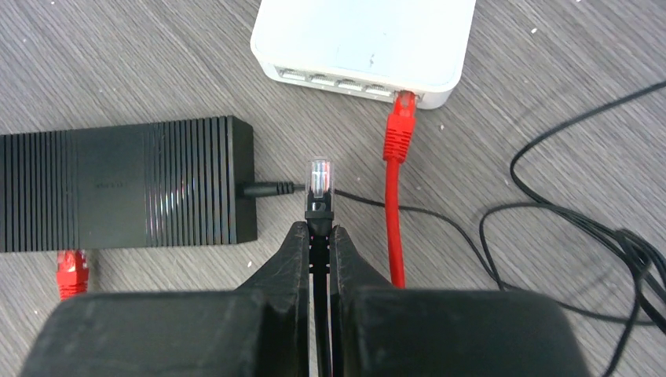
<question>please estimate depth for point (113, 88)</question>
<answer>Approximately 0.207 meters.</answer>
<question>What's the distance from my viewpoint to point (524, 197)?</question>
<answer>Somewhere near 0.177 meters.</answer>
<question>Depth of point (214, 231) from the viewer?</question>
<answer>Depth: 0.169 meters.</answer>
